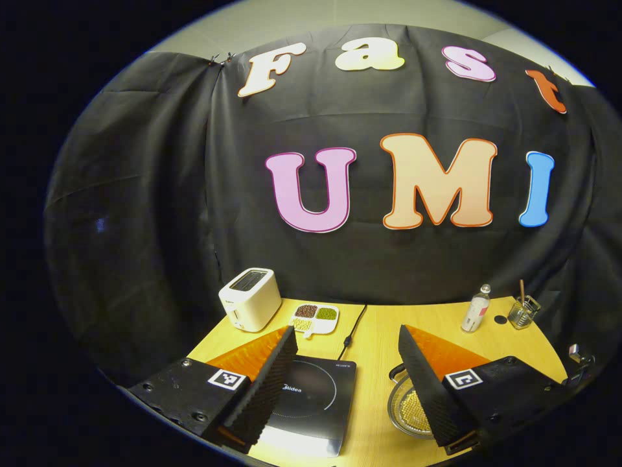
As the crow flies, the small bottle seen at (x=476, y=308) to the white toaster seen at (x=249, y=298) is 25 inches.
As the crow flies, the cooktop seen at (x=315, y=392) to the spot at pixel (x=248, y=93) is 42 inches.
As the crow flies, the spot at pixel (x=180, y=233) to the spot at pixel (x=280, y=139) is 21 inches.
As the crow flies, the spot at pixel (x=210, y=309) to the spot at pixel (x=327, y=226) is 28 inches.
As the crow flies, the spot at pixel (x=201, y=174) to the spot at pixel (x=307, y=346) is 32 inches.
Judging by eye, the small bottle seen at (x=476, y=308) is 15 inches from the camera.
